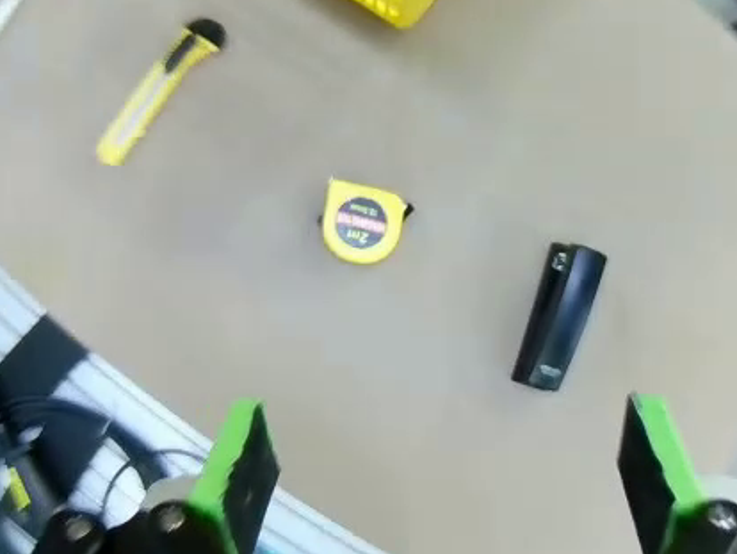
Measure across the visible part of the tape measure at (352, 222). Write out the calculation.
Actual size ≈ 6.0 cm
Edge pixels: (323, 216), (401, 234)
Size in the image = √((401 − 323)² + (234 − 216)²) = 80 px
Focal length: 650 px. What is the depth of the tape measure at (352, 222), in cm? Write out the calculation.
Distance from the camera = focal length × actual size / size in the image = 650 × 6.0 / 80 = 48.8 cm
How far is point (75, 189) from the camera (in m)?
0.49
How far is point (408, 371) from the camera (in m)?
0.48
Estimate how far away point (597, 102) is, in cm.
52.7
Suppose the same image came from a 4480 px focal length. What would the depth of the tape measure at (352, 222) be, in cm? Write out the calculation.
Distance from the camera = focal length × actual size / size in the image = 4480 × 6.0 / 80 = 336.0 cm
